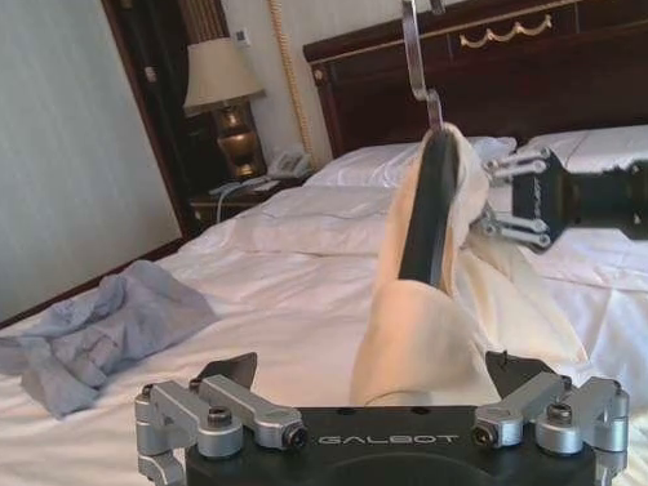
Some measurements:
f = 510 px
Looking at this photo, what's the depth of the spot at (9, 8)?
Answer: 3.10 meters
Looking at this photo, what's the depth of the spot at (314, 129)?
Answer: 2.71 meters
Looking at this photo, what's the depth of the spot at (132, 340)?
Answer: 1.06 meters
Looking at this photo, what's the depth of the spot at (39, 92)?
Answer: 3.23 meters
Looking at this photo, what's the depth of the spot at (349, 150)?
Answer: 2.56 meters
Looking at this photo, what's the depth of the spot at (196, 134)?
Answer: 3.81 meters
